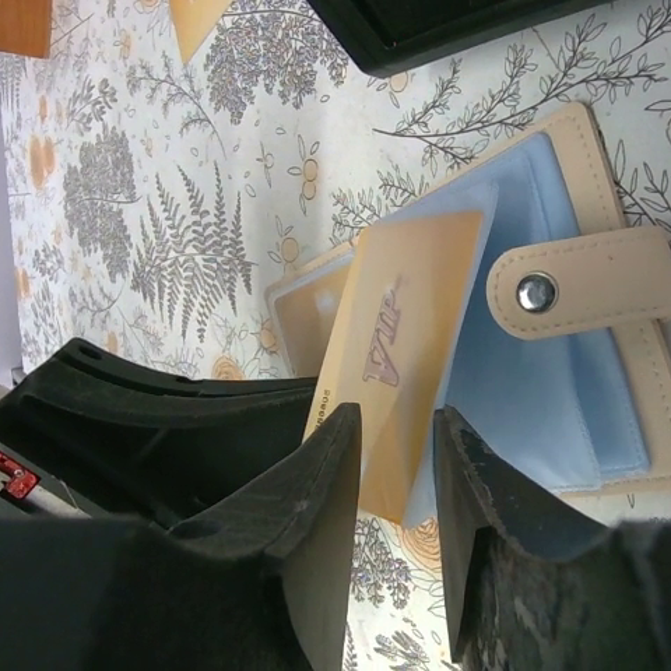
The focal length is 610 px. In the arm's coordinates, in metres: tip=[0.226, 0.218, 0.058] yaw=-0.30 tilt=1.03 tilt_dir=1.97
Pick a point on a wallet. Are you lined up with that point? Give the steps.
Wallet: pixel (561, 380)
Spot straight below the gripper: (499, 389)
Offset right in the image ≈ 0.016 m
Offset up in the image ≈ 0.005 m
Image right, in the arm's axes = (cos(yaw), sin(yaw)) = (cos(-0.30), sin(-0.30)) = (0.955, -0.296)
Image up, in the arm's axes = (-sin(yaw), cos(yaw)) = (0.296, 0.955)
Move = offset right × image right + offset up × image up = 0.016 × (0.955, -0.296) + 0.005 × (0.296, 0.955) = (0.017, 0.000) m
Target = tip + move = (0.226, 0.218) + (0.017, 0.000) = (0.243, 0.218) m
Distance to move = √(0.017² + 0.000²) = 0.017 m
Lined up (within 0.02 m)? 0.017 < 0.02, so yes
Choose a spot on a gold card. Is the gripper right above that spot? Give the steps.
Gold card: pixel (417, 257)
Spot straight below the gripper: (499, 389)
Offset right in the image ≈ -0.019 m
Offset up in the image ≈ 0.038 m
Image right, in the arm's axes = (cos(yaw), sin(yaw)) = (cos(-0.30), sin(-0.30)) = (0.955, -0.296)
Image up, in the arm's axes = (-sin(yaw), cos(yaw)) = (0.296, 0.955)
Move = offset right × image right + offset up × image up = -0.019 × (0.955, -0.296) + 0.038 × (0.296, 0.955) = (-0.007, 0.042) m
Target = tip + move = (0.226, 0.218) + (-0.007, 0.042) = (0.219, 0.260) m
Distance to move = √((-0.007)² + 0.042²) = 0.043 m
Lined up (within 0.02 m)? 0.043 ≥ 0.02, so no
